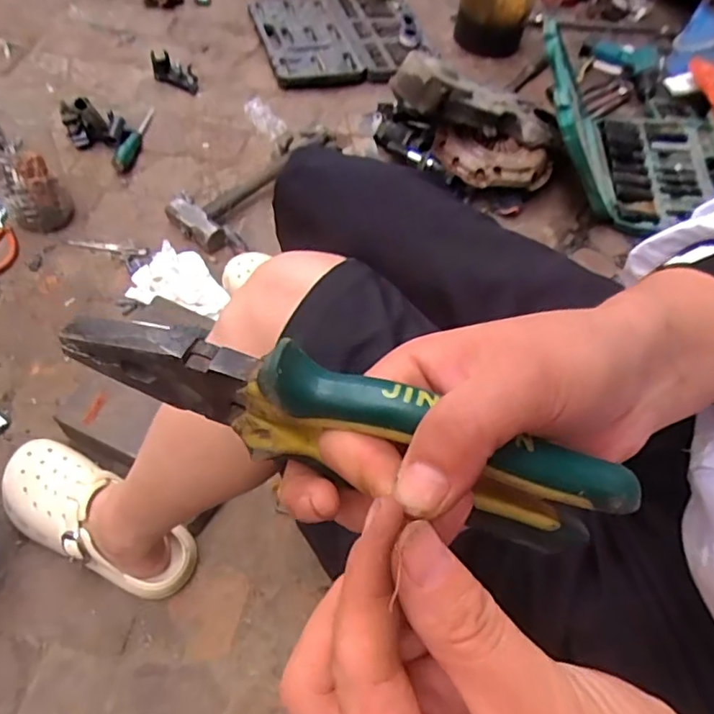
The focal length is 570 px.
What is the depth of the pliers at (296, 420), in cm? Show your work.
Edges: (65, 327), (587, 530)
Actual span across the view ~ 19.0 cm
Span in the image = sqrt((587 - 65)**2 + (530 - 327)**2) = 560 px
Depth = focal length * actual span / span in the image = 570 * 19.0 / 560 = 19.3 cm
